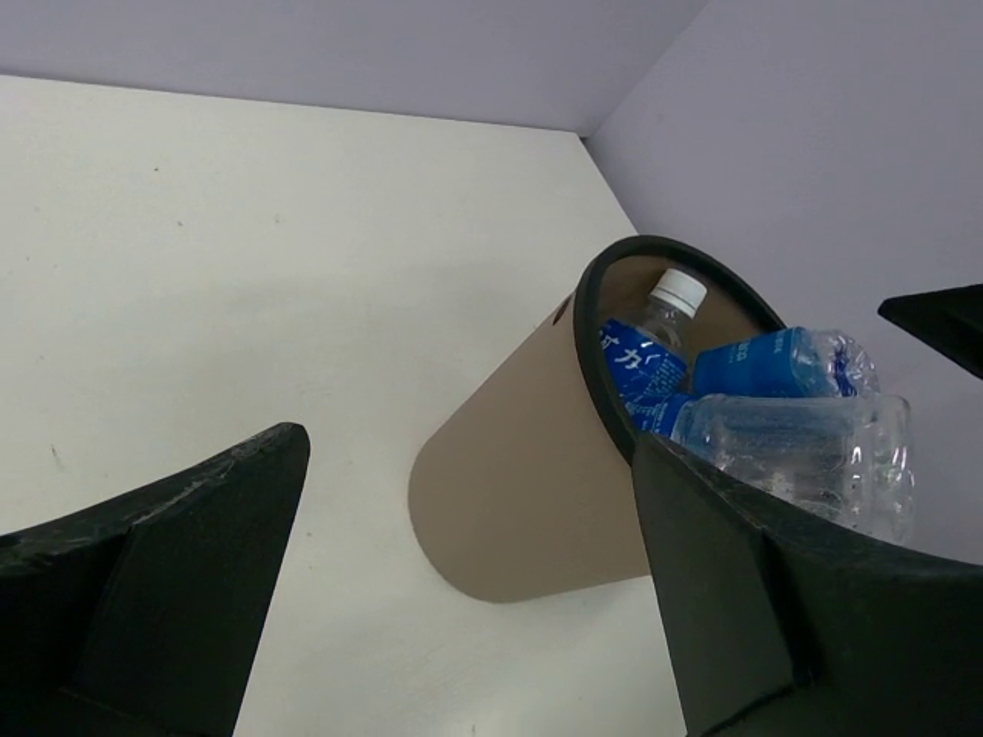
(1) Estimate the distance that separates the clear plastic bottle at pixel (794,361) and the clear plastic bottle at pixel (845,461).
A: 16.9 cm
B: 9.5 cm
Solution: B
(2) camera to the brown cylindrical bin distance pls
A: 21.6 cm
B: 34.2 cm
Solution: B
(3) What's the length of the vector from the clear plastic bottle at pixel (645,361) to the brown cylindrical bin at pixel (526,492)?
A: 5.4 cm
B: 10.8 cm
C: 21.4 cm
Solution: B
